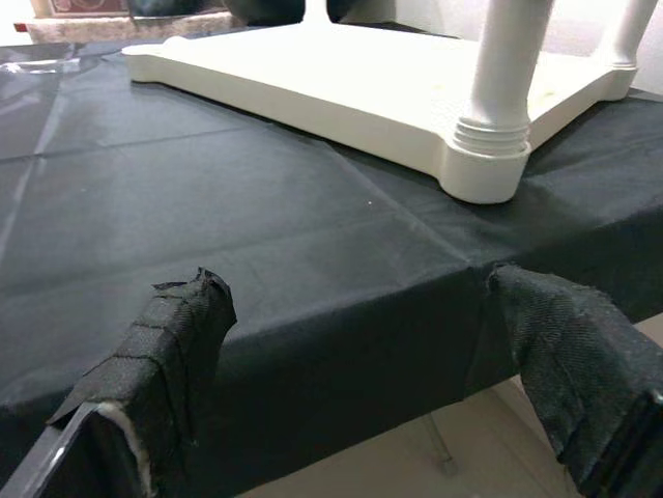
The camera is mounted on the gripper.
[request] Ranking the spot at pixel [354, 153] and the spot at pixel [25, 71] by distance from the camera, which comes out farther?
[reply] The spot at pixel [25, 71]
[request] Ranking the spot at pixel [116, 219] and the spot at pixel [575, 103] by distance from the camera, which comes out farther?
[reply] The spot at pixel [575, 103]
[request] Ranking the spot at pixel [636, 306] and the spot at pixel [556, 362] by distance from the camera, which comes out farther?
[reply] The spot at pixel [636, 306]
[request] what is distance of the spot at pixel [328, 141] to the camera
[reply] ~37.5 centimeters
[request] how far the spot at pixel [25, 71] from the spot at pixel [116, 219]
[reply] ~51.9 centimeters
